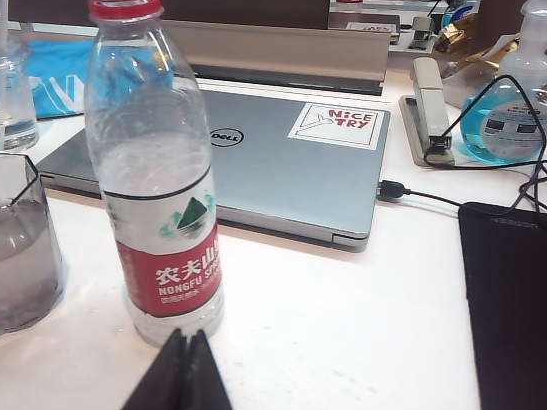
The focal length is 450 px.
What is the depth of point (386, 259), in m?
0.355
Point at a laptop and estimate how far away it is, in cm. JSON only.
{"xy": [297, 163], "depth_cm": 43.3}
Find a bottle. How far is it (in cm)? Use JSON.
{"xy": [145, 117], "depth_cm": 20.5}
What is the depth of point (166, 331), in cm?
28.2
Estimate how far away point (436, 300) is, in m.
0.321
